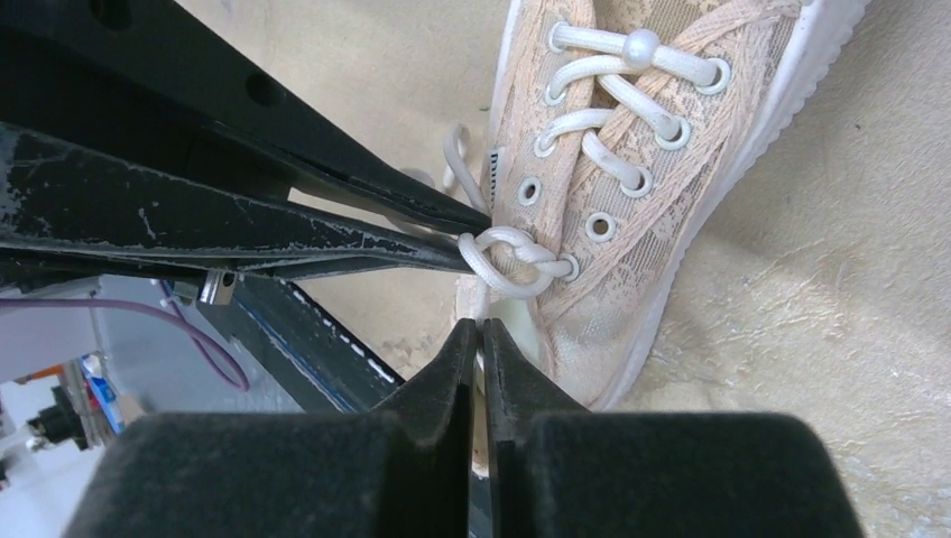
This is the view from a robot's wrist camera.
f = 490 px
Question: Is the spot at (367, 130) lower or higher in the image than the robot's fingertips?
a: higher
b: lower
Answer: a

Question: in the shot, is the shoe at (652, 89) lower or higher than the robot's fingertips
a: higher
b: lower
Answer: a

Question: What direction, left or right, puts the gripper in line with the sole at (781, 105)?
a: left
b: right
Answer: b

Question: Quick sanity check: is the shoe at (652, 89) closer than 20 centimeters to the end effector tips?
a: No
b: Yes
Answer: b

